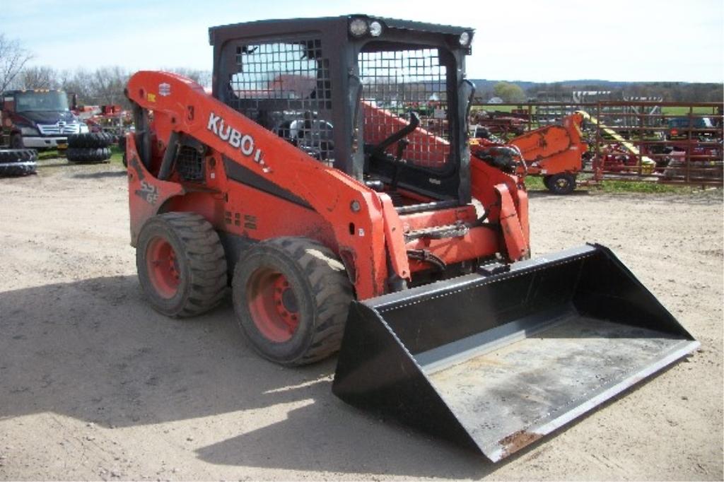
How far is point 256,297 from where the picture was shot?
5203 millimetres

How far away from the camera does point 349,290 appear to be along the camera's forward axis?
15.5 ft

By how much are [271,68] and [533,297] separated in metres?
2.51

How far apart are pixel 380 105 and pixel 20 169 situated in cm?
1340

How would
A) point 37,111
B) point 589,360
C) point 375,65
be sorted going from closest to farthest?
1. point 589,360
2. point 375,65
3. point 37,111

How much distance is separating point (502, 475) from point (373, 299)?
1110 mm

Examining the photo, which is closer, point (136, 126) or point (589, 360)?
point (589, 360)

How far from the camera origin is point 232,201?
229 inches

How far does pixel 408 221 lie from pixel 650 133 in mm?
15368

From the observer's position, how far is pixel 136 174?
6.54 metres

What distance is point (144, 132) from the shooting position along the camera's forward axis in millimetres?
6605

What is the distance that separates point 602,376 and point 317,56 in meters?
2.76

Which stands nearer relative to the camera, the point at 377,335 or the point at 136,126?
the point at 377,335

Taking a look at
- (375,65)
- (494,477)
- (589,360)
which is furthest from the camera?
(375,65)

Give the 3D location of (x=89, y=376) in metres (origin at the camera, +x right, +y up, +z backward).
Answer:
(-1.78, -0.88, -4.90)

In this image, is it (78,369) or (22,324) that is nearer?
(78,369)

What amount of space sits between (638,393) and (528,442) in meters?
1.18

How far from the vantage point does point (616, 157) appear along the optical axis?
1616cm

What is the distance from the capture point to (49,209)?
11.9 meters

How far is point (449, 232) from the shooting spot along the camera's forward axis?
206 inches

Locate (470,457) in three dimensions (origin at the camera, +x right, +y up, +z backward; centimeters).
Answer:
(54, -108, -375)

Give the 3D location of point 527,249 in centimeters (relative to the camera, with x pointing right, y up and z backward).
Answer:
(125, -6, -567)

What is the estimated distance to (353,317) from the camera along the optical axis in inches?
157
